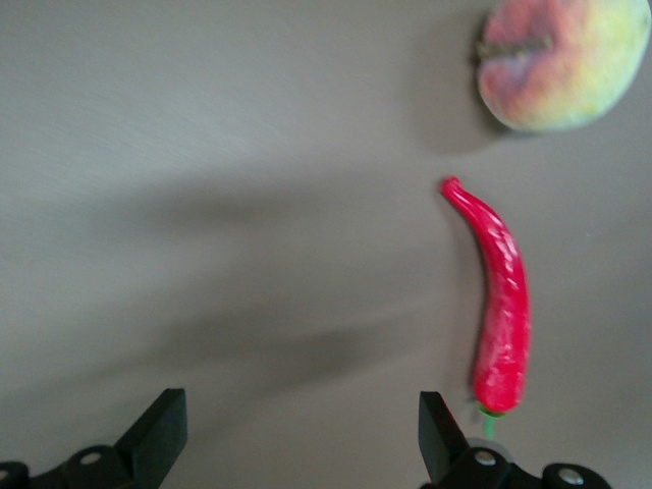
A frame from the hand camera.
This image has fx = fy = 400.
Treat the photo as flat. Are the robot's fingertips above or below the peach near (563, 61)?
below
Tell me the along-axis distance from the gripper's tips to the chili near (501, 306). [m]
about 0.090 meters
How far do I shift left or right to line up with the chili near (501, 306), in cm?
12.1 centimeters right
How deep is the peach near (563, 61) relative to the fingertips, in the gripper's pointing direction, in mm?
about 34 millimeters
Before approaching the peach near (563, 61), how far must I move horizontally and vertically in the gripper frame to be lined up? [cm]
12.1 centimeters right, then 14.8 centimeters up
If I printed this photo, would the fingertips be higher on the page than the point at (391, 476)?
yes
